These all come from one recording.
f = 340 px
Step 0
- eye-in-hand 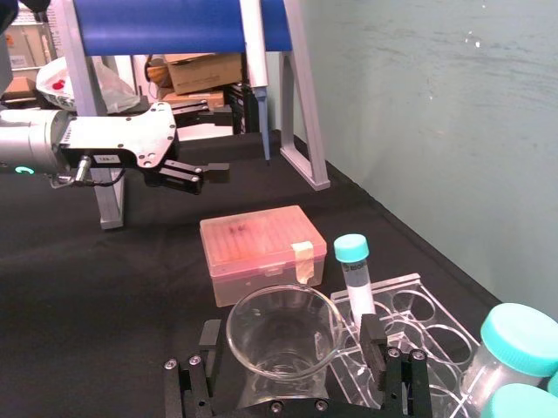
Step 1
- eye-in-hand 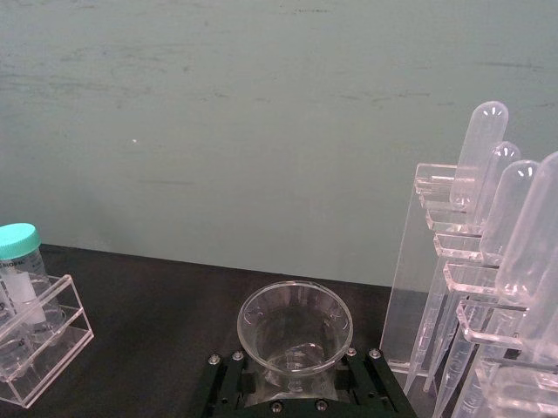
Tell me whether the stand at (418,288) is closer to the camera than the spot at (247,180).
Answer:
yes
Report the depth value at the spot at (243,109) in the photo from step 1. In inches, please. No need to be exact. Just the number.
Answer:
24
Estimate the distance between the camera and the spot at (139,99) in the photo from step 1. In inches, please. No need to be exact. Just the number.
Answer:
25
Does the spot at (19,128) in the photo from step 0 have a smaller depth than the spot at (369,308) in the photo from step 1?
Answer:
yes
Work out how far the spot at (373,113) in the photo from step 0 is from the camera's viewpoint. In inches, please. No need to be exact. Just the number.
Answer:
37
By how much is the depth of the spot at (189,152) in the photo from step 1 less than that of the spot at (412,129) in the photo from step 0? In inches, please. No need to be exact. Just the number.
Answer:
5
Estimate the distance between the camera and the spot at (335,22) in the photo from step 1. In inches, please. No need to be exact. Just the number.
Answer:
20
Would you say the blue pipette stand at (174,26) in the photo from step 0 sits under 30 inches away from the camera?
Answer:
yes
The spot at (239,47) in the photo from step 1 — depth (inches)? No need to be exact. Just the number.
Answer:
22
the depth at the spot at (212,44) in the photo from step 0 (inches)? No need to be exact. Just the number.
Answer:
17
